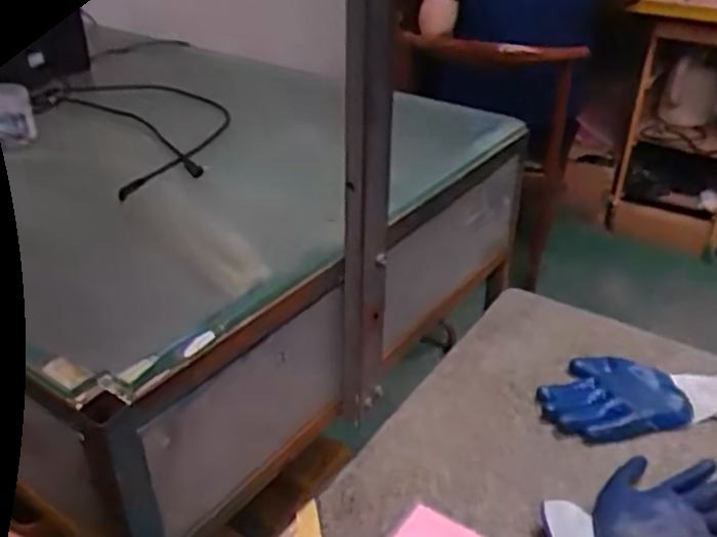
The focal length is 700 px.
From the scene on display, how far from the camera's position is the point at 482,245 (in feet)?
2.803

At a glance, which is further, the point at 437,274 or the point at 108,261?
the point at 437,274

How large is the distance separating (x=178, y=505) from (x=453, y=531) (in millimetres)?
257

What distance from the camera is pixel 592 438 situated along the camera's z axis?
0.728m

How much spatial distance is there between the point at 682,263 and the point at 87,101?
5.211 feet

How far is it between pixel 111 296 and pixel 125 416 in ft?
1.003

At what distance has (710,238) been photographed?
1.896m

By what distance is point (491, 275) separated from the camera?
89.7 cm

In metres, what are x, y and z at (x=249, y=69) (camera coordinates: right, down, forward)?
(-0.162, -0.297, 1.036)

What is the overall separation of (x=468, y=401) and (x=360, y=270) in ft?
0.822

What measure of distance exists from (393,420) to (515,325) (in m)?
0.236

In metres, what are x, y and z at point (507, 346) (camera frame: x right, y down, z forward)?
(0.183, 0.096, 0.856)

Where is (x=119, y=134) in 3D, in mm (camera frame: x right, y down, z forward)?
(-285, -159, 828)

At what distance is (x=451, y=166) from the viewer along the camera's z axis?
0.760 meters

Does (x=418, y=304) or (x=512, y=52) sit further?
(x=512, y=52)

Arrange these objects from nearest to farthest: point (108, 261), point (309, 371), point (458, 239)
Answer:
1. point (309, 371)
2. point (108, 261)
3. point (458, 239)

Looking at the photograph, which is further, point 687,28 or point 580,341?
point 687,28

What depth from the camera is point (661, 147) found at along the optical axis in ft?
5.900

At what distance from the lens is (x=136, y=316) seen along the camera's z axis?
2.375 feet

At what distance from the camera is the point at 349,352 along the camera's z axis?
2.200ft

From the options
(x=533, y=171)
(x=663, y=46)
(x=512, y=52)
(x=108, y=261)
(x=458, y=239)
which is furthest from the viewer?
(x=663, y=46)

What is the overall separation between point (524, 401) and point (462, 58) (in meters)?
0.935

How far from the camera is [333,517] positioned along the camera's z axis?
0.650m
